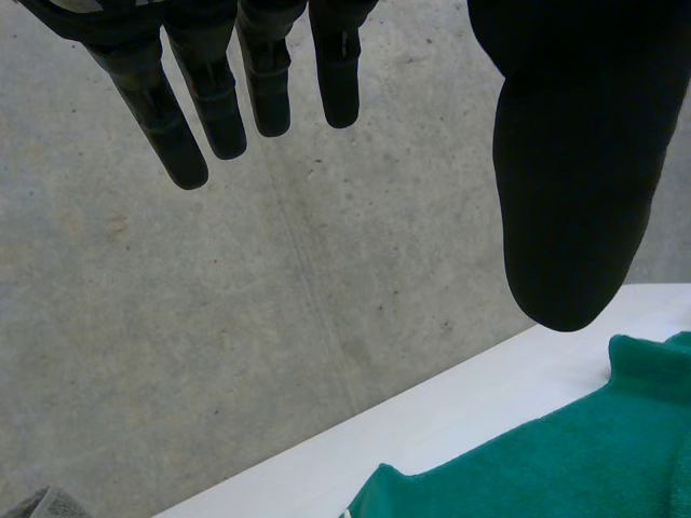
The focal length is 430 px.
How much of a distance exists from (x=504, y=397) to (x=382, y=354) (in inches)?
8.55

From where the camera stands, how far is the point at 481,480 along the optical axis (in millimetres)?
427

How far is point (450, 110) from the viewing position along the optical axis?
2.667 ft

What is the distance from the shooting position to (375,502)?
0.420 m

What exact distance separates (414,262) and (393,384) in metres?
0.219

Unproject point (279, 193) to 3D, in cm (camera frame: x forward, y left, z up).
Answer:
(69.1, 11.0, 11.2)

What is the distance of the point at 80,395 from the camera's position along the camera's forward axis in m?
0.580

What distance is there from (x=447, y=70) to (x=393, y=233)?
0.344 metres

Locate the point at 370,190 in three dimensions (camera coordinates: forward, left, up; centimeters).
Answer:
(74.6, -4.3, 12.7)

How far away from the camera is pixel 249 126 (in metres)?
0.679

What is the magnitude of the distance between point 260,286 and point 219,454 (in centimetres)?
26.2

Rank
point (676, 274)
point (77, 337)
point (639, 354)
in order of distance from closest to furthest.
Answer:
point (639, 354) → point (77, 337) → point (676, 274)

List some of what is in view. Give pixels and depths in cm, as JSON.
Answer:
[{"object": "green cloth", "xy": [561, 465], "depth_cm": 40.9}]

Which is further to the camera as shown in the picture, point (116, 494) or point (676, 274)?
point (676, 274)

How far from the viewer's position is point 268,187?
0.685m

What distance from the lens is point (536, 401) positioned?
55.0cm

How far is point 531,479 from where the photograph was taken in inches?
15.94

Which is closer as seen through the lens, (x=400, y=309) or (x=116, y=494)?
(x=116, y=494)
